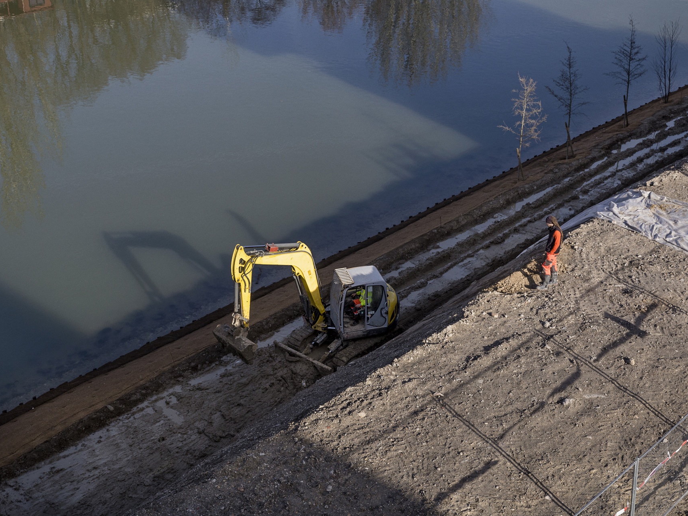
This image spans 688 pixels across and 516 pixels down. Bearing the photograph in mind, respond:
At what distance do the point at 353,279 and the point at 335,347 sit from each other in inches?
76.6

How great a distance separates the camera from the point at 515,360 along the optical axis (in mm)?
13110

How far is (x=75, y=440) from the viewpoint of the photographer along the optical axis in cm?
1415

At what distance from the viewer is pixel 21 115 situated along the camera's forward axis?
34.2 metres

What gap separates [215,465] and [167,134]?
81.2 feet

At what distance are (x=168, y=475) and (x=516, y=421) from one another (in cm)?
729

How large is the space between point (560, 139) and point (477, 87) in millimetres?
8834

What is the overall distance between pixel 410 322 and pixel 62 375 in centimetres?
1043

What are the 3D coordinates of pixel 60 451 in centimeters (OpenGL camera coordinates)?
(-661, -450, -1386)

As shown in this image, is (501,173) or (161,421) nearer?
(161,421)

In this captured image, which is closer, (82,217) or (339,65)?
(82,217)

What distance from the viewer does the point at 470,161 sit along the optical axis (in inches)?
1224

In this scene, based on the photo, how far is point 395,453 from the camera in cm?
1106

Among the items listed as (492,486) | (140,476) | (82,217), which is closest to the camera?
(492,486)

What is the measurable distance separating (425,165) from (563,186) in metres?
6.95

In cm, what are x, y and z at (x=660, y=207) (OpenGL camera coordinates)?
(957, 154, -1836)

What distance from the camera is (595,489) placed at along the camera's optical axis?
10.2 meters

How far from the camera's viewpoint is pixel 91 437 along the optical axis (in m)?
14.3

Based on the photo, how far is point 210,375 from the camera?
53.0 feet

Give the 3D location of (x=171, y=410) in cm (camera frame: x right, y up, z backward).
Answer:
(-432, -383, -1495)

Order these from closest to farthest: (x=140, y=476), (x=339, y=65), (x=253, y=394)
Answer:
(x=140, y=476) → (x=253, y=394) → (x=339, y=65)

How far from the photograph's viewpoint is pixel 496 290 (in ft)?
51.0

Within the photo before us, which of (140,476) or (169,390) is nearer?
(140,476)
